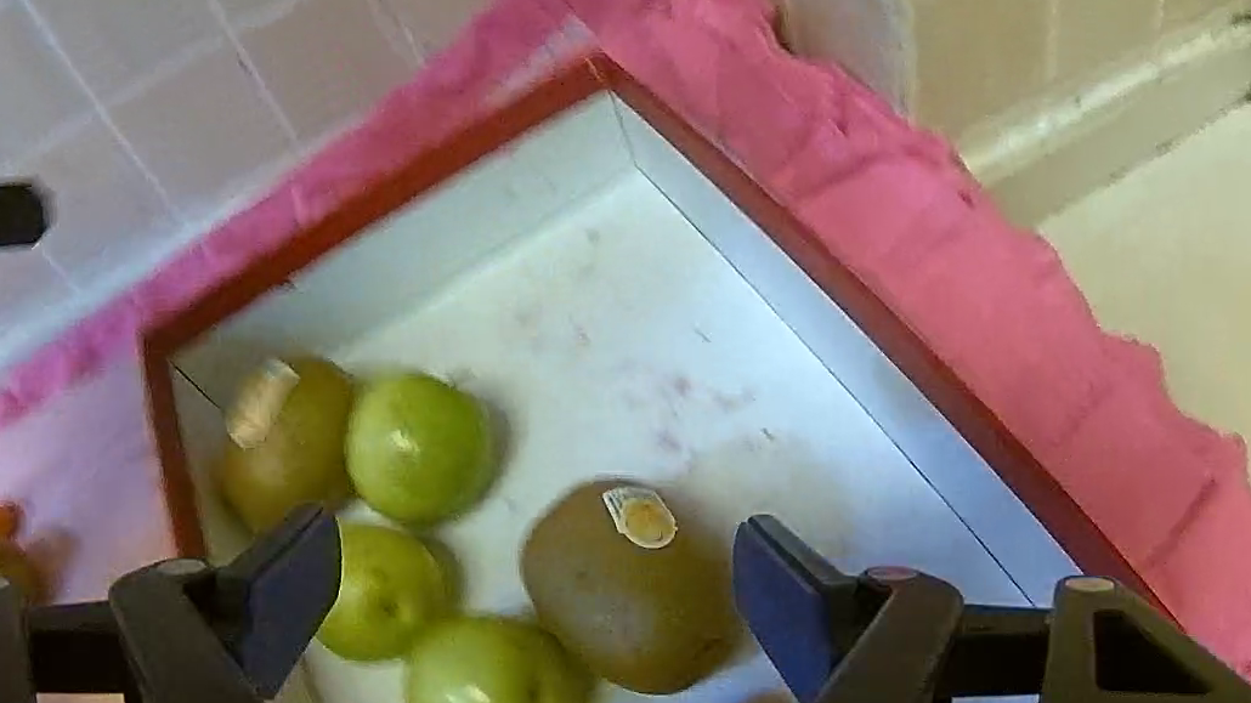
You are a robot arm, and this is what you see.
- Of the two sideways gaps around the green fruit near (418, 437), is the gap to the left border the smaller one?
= yes
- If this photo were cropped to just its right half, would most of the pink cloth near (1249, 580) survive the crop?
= yes
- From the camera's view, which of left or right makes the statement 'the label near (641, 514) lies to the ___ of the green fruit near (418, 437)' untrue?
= left
